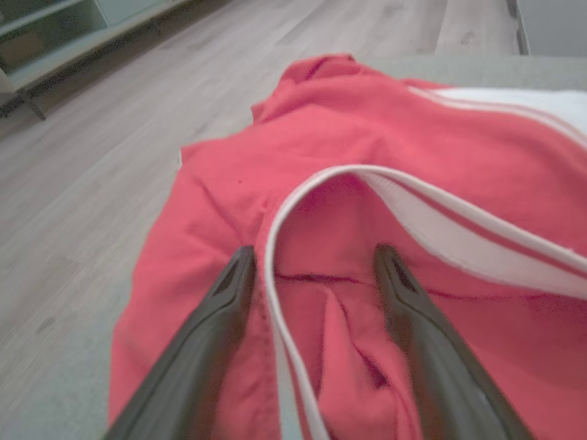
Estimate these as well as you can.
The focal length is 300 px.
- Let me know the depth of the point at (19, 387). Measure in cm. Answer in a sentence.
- Measured from the camera, the point at (19, 387) is 52.1 centimeters away.
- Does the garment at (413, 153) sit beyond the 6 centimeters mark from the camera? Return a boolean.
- true
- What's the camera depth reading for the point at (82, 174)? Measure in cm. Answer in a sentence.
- The estimated depth of the point at (82, 174) from the camera is 96.1 centimeters.
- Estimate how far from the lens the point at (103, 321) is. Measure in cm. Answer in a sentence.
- The distance from the camera to the point at (103, 321) is 58.1 centimeters.
